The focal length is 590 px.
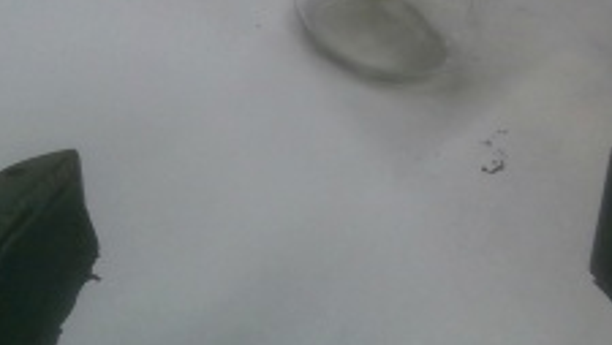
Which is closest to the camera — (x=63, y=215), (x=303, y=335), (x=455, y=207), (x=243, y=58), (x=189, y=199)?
(x=63, y=215)

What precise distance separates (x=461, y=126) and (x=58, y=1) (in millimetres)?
175

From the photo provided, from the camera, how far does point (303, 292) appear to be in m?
0.18

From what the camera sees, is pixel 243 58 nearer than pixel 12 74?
No

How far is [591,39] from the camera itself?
320mm

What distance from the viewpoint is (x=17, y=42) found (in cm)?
21.8

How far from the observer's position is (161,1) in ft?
0.83

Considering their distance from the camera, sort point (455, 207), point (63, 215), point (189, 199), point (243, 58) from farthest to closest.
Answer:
point (243, 58) → point (455, 207) → point (189, 199) → point (63, 215)

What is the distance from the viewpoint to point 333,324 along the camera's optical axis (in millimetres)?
173

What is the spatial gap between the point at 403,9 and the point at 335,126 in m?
0.05

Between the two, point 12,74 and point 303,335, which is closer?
point 303,335

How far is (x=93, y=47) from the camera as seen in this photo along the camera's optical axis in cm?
22.5

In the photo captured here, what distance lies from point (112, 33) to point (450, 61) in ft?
0.47

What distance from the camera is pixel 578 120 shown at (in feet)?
0.88

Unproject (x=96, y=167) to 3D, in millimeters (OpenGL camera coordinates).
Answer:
(-68, 2, -189)

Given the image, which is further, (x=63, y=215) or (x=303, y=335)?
(x=303, y=335)

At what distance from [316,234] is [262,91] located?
69mm

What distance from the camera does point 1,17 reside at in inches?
8.84

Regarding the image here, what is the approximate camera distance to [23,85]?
204 millimetres

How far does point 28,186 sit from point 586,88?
27.3 centimetres

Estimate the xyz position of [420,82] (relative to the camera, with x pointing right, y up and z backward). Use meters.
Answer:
(0.050, 0.040, -0.259)

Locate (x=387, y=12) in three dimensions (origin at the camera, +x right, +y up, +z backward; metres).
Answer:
(0.031, 0.062, -0.225)

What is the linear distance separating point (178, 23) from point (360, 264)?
131 mm
